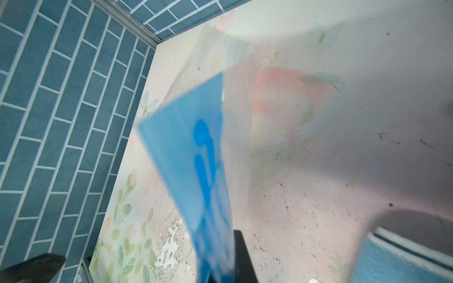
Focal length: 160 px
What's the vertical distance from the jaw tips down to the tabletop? 5 inches
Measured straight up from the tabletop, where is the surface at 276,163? 0 inches
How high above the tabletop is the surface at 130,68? 2 inches
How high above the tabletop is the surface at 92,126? 4 inches
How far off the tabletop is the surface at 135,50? 2 inches
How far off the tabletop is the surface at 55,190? 5 inches
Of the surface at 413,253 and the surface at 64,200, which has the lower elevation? the surface at 413,253
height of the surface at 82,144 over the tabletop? 4 inches
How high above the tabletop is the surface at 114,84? 3 inches
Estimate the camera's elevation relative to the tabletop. 8 inches
